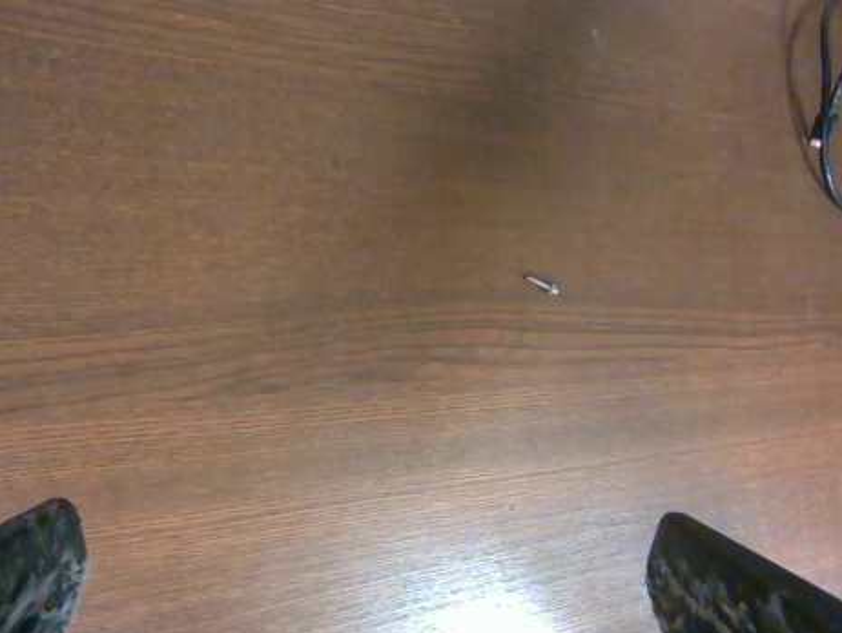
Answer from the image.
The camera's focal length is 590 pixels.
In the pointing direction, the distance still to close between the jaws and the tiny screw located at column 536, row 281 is 11.0 inches.
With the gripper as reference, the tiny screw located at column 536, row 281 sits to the right.
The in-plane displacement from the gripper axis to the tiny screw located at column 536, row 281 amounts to 3.9 inches to the right and 2.6 inches down.
